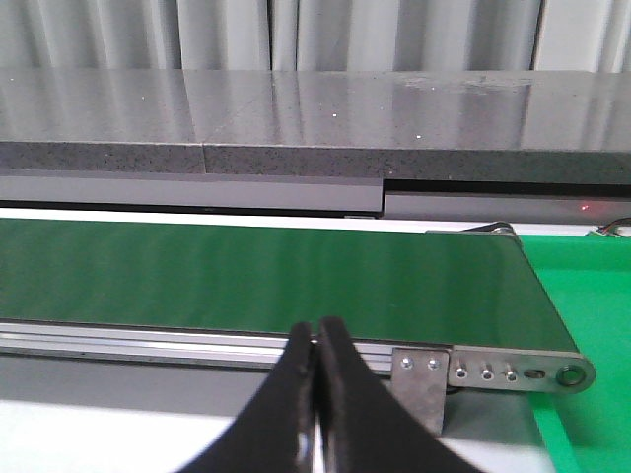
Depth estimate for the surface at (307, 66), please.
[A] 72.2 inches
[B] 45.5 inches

[B]

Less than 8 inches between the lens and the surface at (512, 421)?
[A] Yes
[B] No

[B]

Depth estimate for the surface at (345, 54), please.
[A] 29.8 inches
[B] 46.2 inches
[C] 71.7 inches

[B]

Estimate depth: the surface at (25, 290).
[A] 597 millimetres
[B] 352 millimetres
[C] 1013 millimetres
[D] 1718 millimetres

[B]

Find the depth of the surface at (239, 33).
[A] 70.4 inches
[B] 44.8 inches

[B]

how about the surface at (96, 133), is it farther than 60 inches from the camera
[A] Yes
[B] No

[B]

